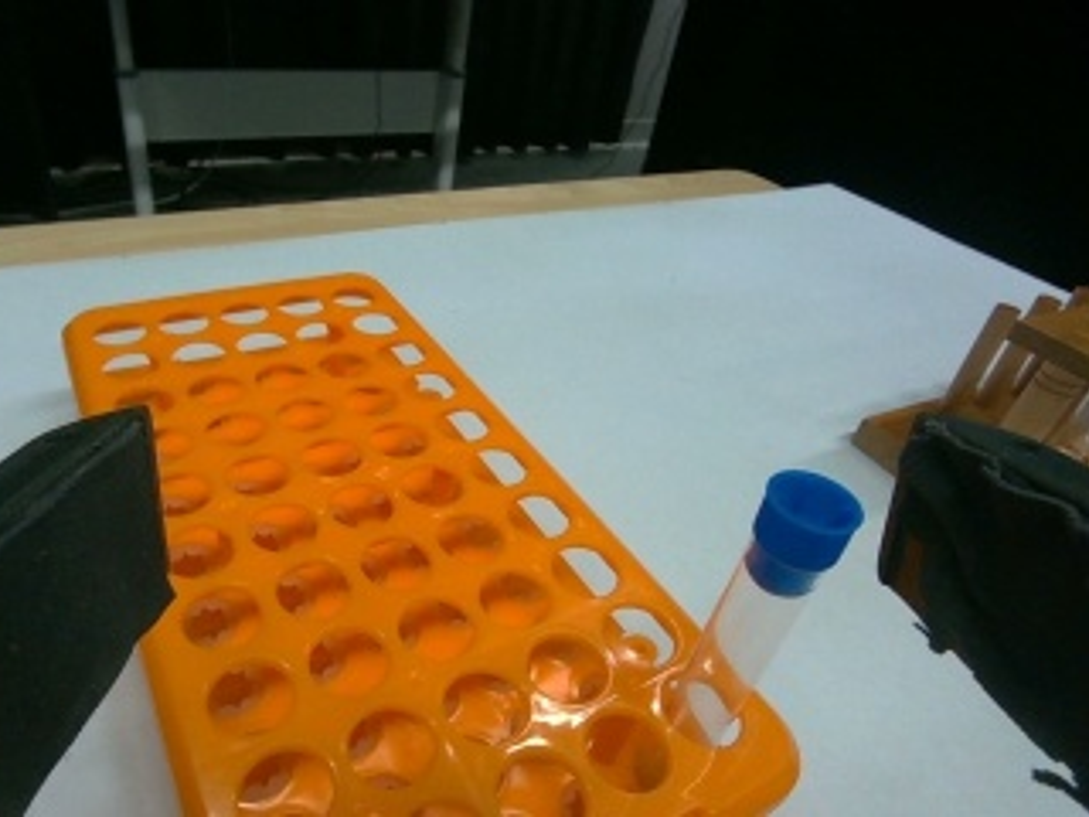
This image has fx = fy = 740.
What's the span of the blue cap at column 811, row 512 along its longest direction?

Approx. 23 millimetres.

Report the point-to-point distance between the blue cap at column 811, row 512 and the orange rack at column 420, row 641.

Approx. 96 millimetres.

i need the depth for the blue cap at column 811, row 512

Approx. 129 millimetres.

